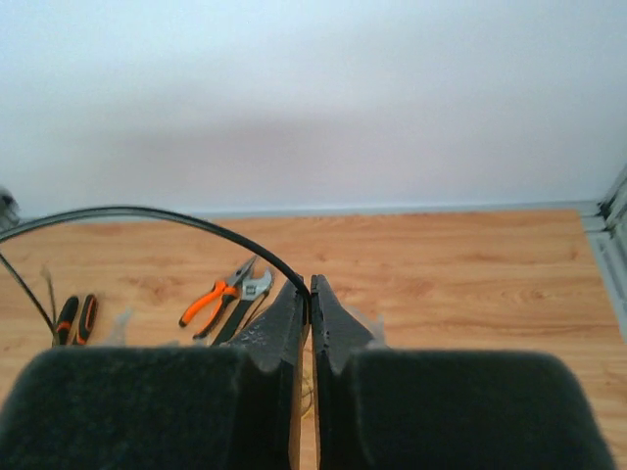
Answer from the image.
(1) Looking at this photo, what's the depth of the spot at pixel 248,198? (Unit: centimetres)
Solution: 70.0
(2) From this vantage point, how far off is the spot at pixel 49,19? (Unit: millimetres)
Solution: 465
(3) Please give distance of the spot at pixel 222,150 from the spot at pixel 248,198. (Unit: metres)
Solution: 0.117
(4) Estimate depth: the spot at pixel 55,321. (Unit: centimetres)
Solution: 65.3
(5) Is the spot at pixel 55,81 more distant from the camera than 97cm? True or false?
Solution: False
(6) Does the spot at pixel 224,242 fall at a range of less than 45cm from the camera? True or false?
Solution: False
